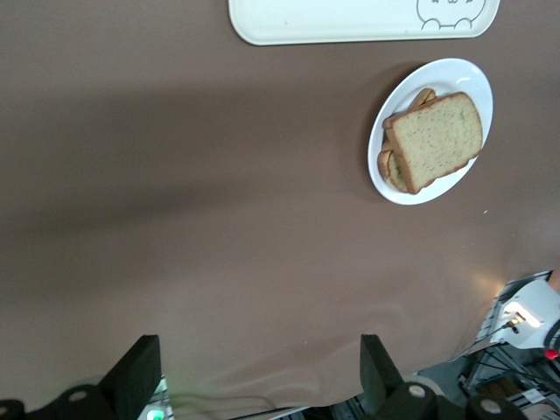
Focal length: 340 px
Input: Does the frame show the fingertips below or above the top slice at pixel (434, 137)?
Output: In the frame, the fingertips are below the top slice at pixel (434, 137).
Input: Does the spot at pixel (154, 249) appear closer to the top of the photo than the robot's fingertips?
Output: Yes.
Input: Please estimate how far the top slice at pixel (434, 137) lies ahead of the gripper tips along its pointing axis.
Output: Approx. 32.3 centimeters.
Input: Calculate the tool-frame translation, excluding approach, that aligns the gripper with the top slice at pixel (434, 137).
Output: Move 22.2 centimeters right and 14.1 centimeters up.
